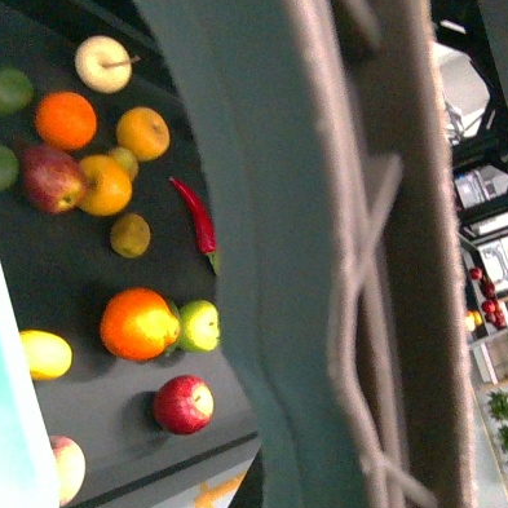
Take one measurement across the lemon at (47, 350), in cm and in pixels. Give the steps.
True size ≈ 5.0 cm
Opposite edges: (43, 331), (55, 379)
Size in pixels = √((55 - 43)² + (379 - 331)²) = 49 px
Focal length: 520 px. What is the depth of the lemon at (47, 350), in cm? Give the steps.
Depth = focal length · true size / size in pixels = 520 · 5.0 / 49 = 53.1 cm
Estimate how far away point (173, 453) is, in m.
0.690
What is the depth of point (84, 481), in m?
0.557
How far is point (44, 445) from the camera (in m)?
0.220
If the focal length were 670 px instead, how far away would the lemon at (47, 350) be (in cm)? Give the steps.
Depth = focal length · true size / size in pixels = 670 · 5.0 / 49 = 68.4 cm
